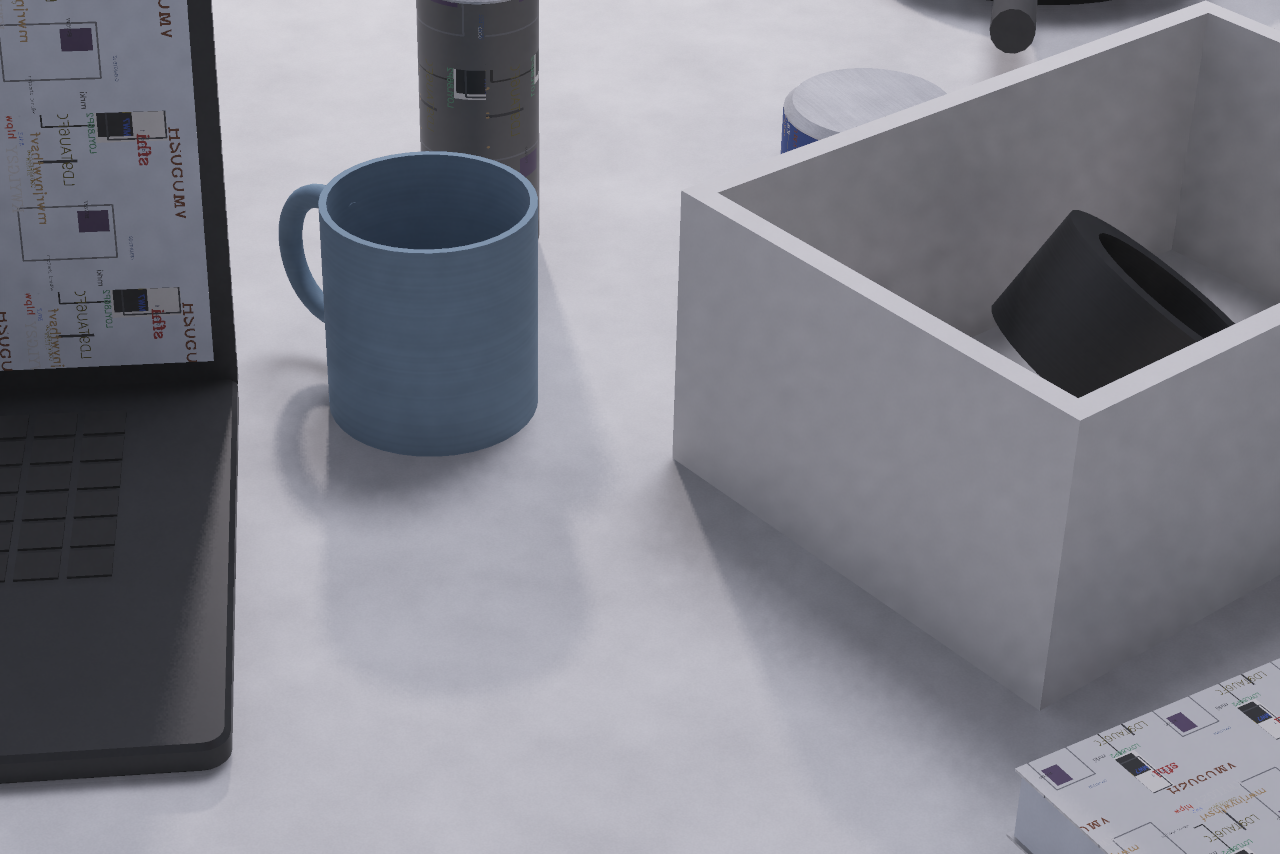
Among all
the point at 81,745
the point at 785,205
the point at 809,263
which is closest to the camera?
the point at 81,745

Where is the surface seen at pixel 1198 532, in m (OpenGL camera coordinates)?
(0.198, -0.037, -0.882)

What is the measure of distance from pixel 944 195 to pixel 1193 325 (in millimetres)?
113

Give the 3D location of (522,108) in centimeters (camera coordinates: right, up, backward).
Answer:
(-5.1, 13.9, -108.4)

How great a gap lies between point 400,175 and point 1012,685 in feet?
1.08

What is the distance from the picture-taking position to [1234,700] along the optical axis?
2.658 ft

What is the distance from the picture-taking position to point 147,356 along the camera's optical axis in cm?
100.6

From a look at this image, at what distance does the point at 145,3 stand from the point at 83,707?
277 mm

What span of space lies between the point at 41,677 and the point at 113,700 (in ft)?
0.10

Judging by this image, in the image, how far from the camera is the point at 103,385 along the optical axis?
1008 millimetres

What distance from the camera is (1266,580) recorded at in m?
0.93

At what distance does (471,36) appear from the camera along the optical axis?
3.464ft

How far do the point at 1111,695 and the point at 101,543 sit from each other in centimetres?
37.0

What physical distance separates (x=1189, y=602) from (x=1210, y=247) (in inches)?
10.73

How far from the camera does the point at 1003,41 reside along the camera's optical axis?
47.10 inches

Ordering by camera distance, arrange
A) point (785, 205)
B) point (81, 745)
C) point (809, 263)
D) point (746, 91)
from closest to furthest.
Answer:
point (81, 745) → point (809, 263) → point (785, 205) → point (746, 91)

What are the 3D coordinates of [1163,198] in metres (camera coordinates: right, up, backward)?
(0.236, 0.103, -1.120)

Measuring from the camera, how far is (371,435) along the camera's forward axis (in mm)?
993

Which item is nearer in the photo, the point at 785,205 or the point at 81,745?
the point at 81,745

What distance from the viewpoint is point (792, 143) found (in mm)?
1187

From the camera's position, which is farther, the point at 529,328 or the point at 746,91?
the point at 746,91

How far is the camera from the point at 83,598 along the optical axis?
888 mm

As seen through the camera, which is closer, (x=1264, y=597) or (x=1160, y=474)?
(x=1160, y=474)
